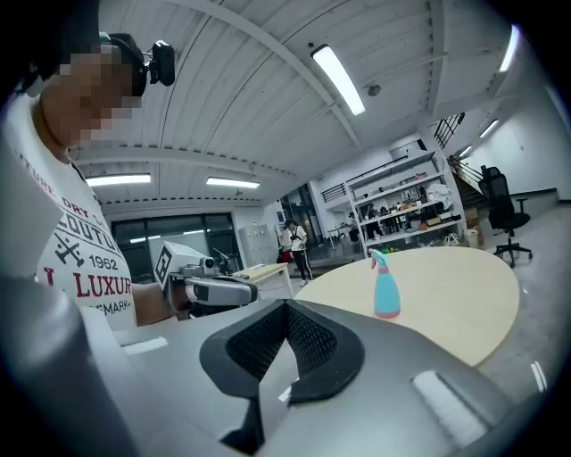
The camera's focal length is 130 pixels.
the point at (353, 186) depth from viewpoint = 2.6 m
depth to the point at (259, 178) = 3.4 m
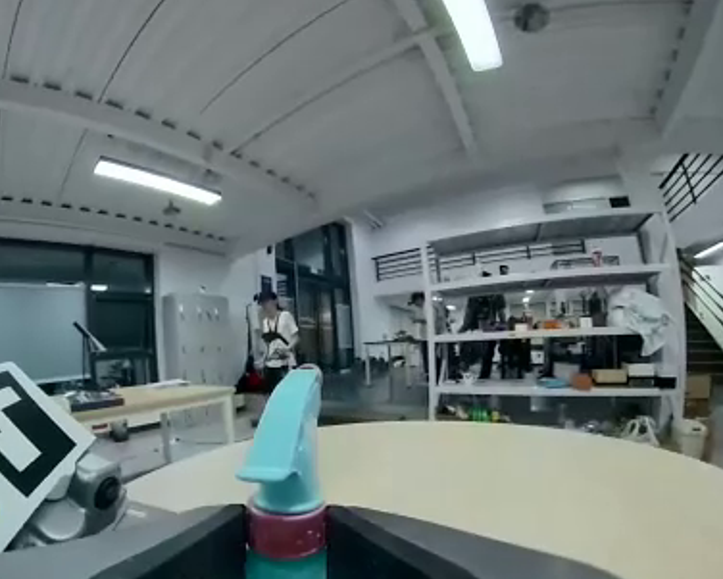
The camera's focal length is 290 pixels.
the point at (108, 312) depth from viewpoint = 3.0 m
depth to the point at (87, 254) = 2.9 m
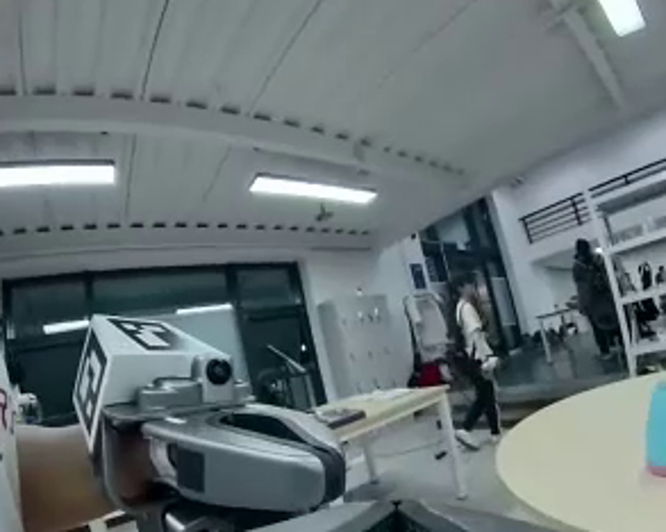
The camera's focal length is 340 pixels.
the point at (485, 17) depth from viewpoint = 1.8 m
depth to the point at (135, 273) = 3.9 m
